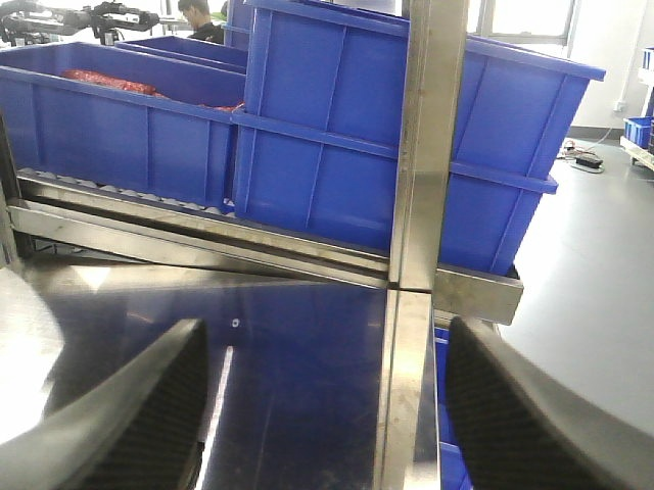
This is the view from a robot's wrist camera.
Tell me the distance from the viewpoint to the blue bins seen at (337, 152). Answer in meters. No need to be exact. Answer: 0.71 m
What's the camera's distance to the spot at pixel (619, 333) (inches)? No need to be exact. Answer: 81 in
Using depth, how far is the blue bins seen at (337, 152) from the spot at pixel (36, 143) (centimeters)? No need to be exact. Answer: 54 cm
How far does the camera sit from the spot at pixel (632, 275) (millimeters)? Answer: 2697 mm
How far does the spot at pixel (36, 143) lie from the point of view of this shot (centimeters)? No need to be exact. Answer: 87 cm
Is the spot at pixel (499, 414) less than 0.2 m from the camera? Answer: Yes
